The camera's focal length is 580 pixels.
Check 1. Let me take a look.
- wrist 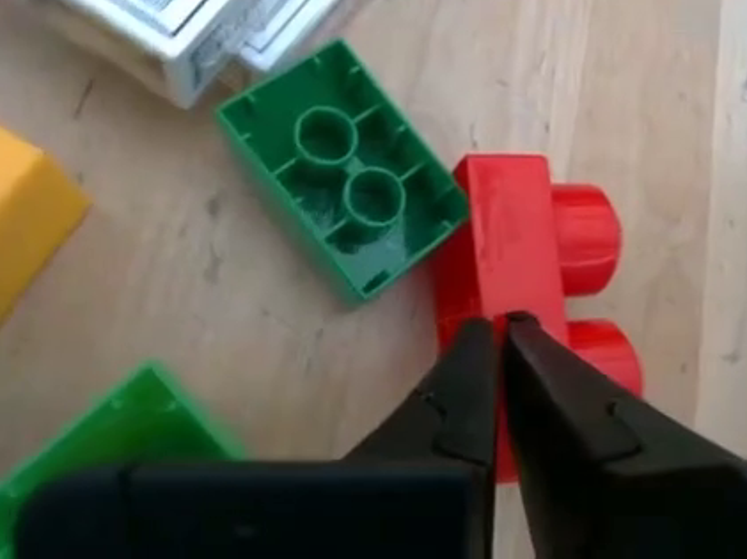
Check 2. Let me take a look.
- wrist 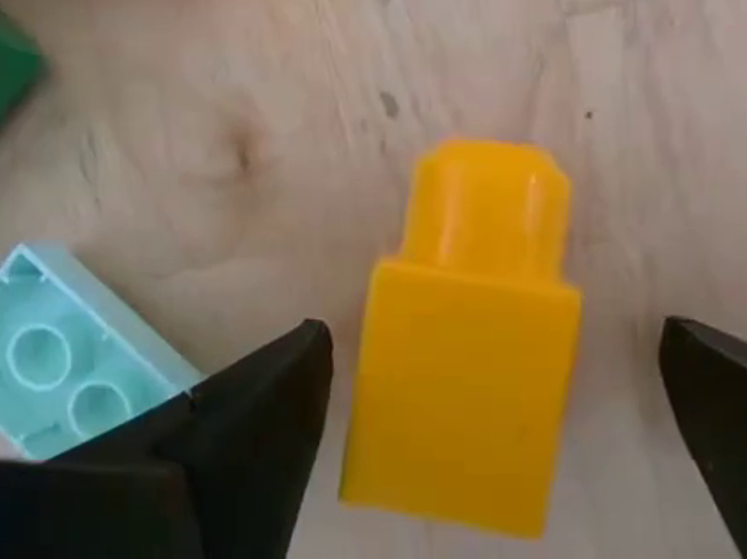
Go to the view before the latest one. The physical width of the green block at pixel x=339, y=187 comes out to 25 millimeters.
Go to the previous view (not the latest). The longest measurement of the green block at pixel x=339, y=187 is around 40 millimeters.
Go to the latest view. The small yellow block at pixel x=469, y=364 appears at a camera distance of 82 millimeters.
